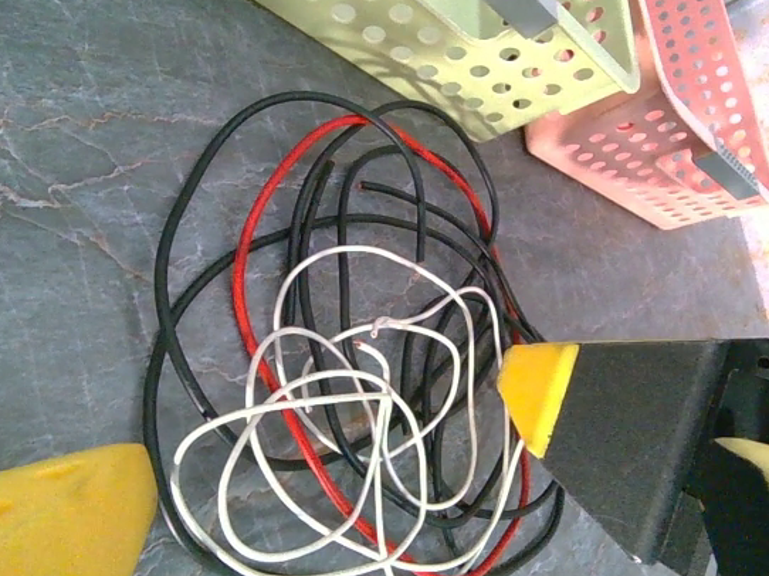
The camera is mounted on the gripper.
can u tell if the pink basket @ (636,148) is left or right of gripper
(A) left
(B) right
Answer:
(B)
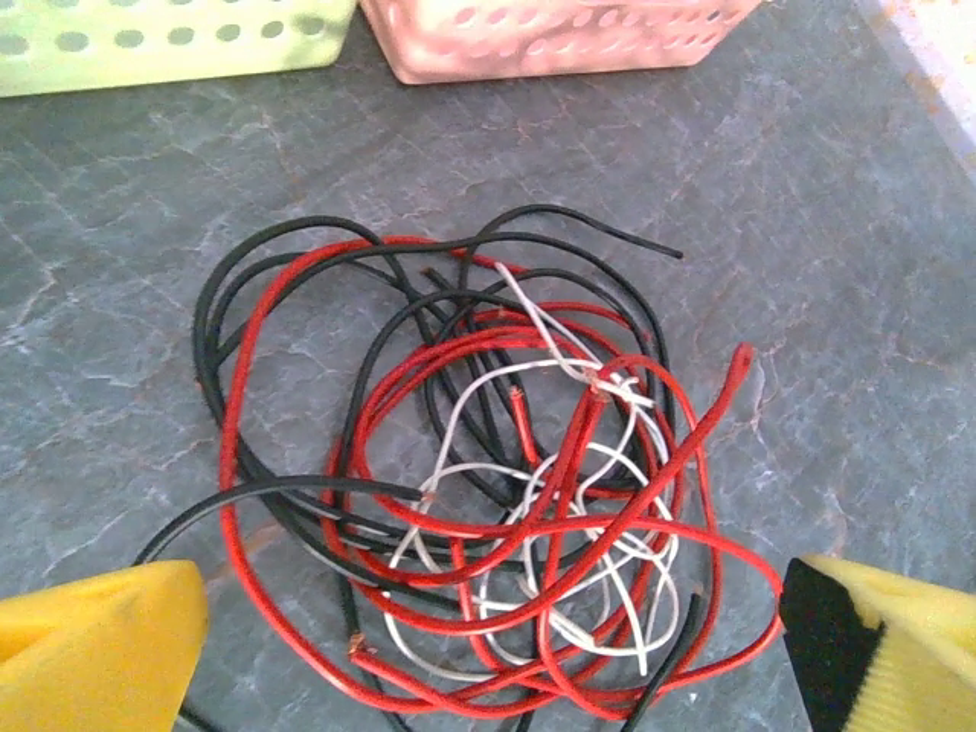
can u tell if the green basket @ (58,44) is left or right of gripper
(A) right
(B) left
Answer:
(B)
